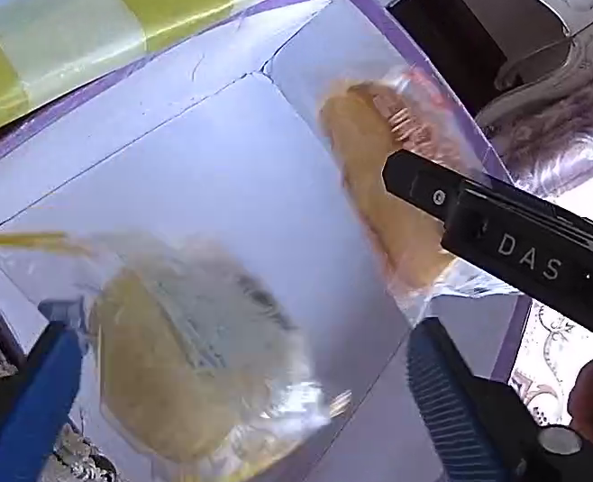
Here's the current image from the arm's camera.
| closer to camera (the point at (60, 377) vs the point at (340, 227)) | the point at (60, 377) |
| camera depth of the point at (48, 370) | 4 inches |
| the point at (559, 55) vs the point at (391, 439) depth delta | 47 inches |
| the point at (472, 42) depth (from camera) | 67 inches |
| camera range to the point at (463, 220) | 6 inches |
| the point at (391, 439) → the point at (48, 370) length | 11 inches |
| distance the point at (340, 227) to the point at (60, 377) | 14 inches |
